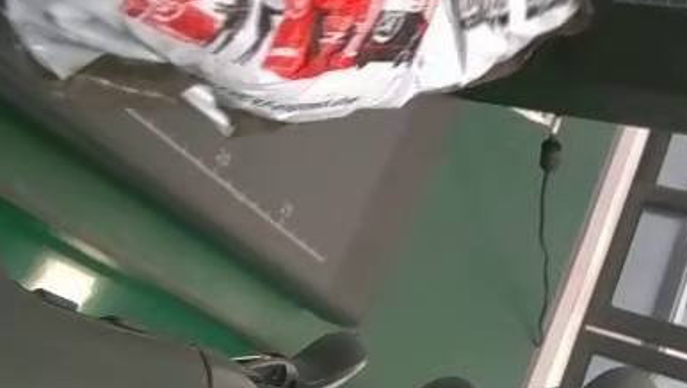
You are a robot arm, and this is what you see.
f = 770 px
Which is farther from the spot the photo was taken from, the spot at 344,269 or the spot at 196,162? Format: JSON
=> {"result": "spot at 344,269"}
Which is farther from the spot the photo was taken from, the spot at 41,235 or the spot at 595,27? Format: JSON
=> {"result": "spot at 595,27"}
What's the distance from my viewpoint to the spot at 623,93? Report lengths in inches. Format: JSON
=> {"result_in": 15.6}
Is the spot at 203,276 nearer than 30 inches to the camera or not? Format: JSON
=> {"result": true}
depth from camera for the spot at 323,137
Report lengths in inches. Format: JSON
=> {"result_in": 15.3}
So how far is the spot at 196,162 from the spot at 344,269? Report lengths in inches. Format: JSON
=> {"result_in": 5.0}
